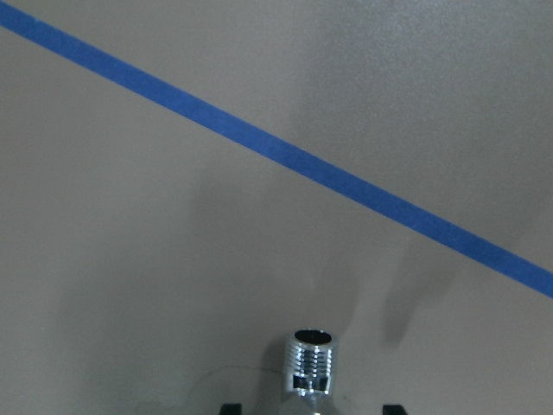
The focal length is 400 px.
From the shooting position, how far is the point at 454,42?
16.8cm

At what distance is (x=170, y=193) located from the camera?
0.181m

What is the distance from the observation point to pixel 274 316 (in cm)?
18.6

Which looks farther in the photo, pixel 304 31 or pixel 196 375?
pixel 196 375

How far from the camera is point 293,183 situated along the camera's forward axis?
178mm

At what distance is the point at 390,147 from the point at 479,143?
0.038 metres

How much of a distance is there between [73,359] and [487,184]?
0.687 feet

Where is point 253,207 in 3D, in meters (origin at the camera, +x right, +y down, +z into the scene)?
(-0.010, 0.000, 0.180)

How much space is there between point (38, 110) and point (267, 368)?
0.159 metres

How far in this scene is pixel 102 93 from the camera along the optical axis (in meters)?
0.178

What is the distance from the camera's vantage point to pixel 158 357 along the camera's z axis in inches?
7.53

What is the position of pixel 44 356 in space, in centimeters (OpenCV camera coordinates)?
(-11.3, 7.4, 19.4)

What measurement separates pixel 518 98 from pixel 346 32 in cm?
7.8

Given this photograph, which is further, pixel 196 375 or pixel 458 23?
pixel 196 375

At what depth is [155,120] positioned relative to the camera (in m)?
0.178

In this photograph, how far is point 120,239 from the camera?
0.607ft

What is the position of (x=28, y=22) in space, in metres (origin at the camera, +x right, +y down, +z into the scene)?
(-0.110, -0.081, 0.176)

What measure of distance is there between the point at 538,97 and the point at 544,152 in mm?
24

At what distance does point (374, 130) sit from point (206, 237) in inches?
3.51

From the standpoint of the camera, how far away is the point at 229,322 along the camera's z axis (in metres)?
0.187
